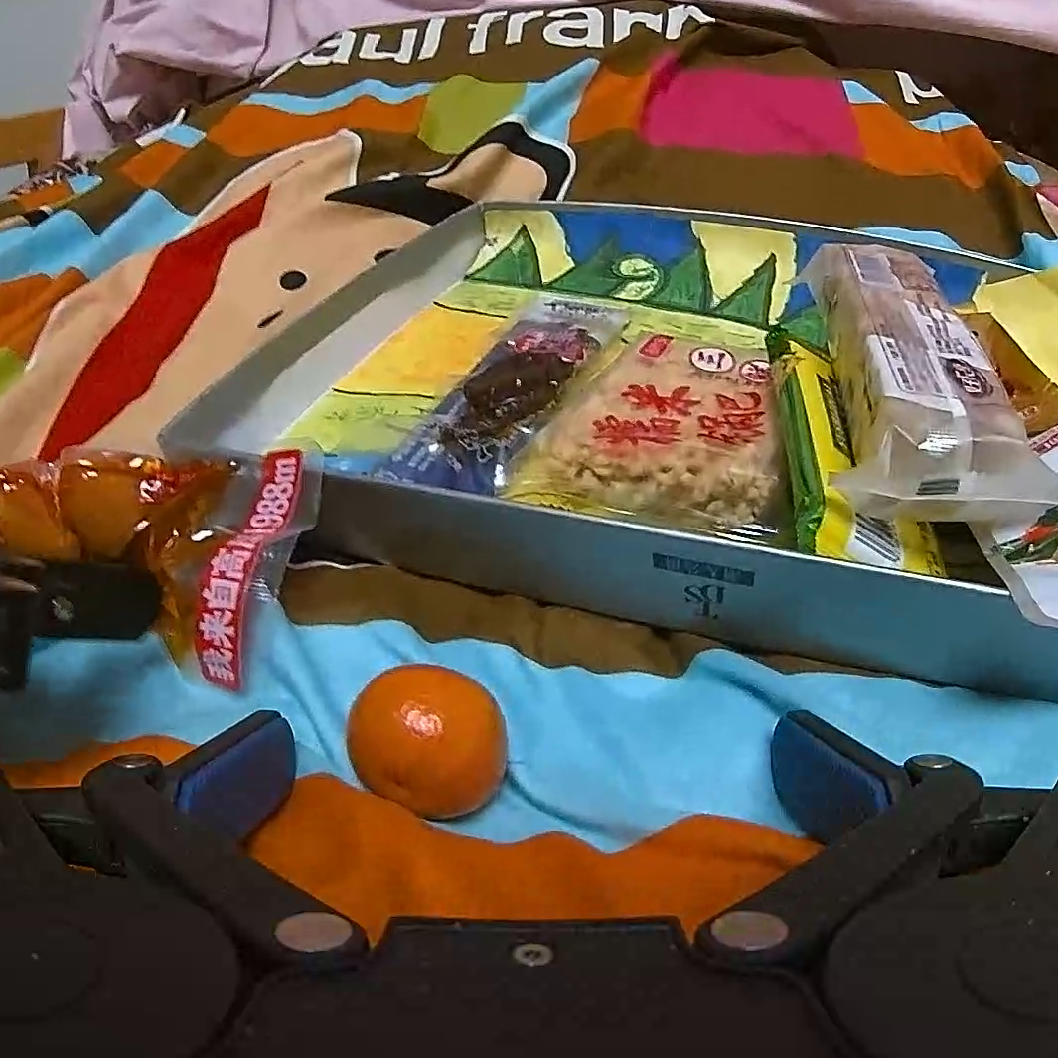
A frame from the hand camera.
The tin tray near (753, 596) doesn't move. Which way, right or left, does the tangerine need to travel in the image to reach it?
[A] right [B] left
[A] right
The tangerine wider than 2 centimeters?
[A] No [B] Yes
[B] Yes
